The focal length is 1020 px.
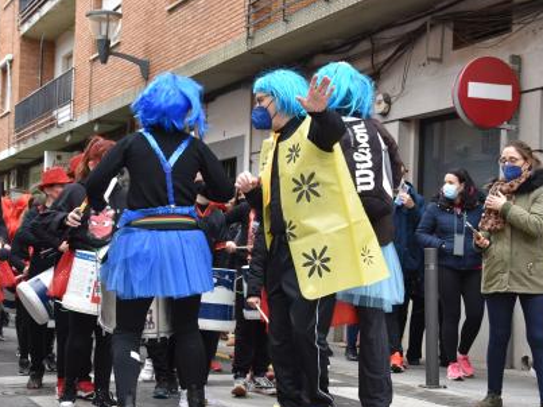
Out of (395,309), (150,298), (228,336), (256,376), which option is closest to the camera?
(150,298)

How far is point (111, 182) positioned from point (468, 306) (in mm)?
4791

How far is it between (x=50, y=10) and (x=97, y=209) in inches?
824

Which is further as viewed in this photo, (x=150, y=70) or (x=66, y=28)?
(x=66, y=28)

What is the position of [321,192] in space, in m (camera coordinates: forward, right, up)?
(5.28, 0.26, 0.06)

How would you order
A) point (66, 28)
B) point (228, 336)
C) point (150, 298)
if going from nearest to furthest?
point (150, 298)
point (228, 336)
point (66, 28)

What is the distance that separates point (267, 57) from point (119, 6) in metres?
7.05

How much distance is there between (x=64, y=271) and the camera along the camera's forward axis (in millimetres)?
6299

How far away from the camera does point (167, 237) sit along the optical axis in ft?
17.2

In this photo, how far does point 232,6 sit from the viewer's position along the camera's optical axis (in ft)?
49.3

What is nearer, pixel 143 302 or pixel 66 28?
pixel 143 302

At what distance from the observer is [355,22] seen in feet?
41.1

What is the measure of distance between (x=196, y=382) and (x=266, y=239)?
2.88ft

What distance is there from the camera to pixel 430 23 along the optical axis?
38.3 feet

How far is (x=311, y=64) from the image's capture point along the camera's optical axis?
46.6 ft

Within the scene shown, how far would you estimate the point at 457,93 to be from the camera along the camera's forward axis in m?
9.55

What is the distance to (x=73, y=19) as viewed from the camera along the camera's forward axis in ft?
86.3

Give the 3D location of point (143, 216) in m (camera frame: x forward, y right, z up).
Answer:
(5.28, -0.66, -0.07)

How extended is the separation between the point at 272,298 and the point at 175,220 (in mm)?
723

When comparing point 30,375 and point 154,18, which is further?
point 154,18

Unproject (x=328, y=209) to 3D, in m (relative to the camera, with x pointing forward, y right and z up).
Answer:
(5.29, 0.29, -0.03)

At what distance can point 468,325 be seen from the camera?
9225 millimetres

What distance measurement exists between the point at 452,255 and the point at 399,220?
2.93ft
